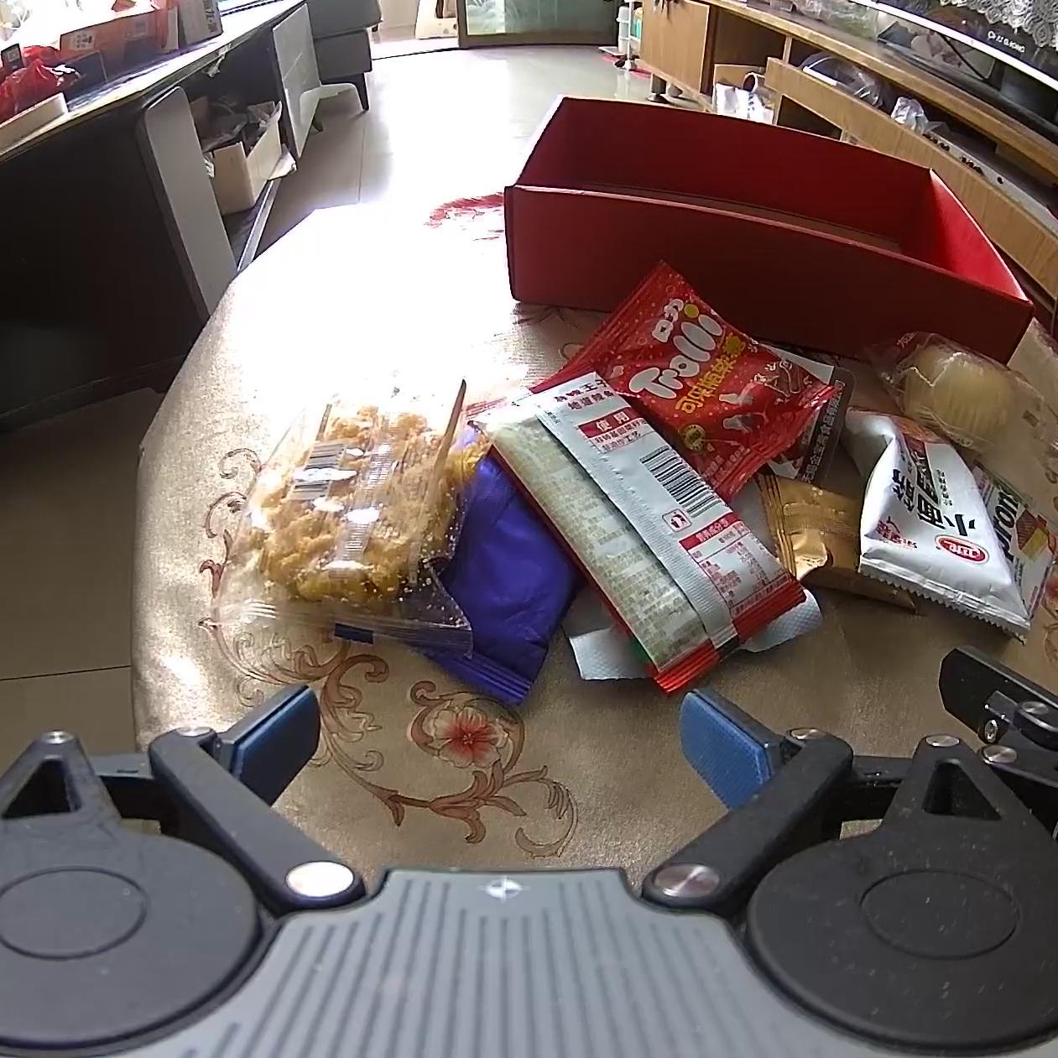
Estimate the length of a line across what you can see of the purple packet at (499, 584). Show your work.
Real span ≈ 6.4 cm
Endpoints: (457, 677), (534, 512)
Apparent span = √((534 - 457)² + (677 - 512)²) = 182 px
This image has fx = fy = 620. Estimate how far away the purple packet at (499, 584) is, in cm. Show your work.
Depth = focal length · real span / apparent span = 620 · 6.4 / 182 = 21.8 cm
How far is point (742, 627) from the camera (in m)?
0.19
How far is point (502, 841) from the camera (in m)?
0.17
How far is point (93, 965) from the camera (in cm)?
3.8
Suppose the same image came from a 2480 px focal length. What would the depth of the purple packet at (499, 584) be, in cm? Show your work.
Depth = focal length · real span / apparent span = 2480 · 6.4 / 182 = 87.2 cm
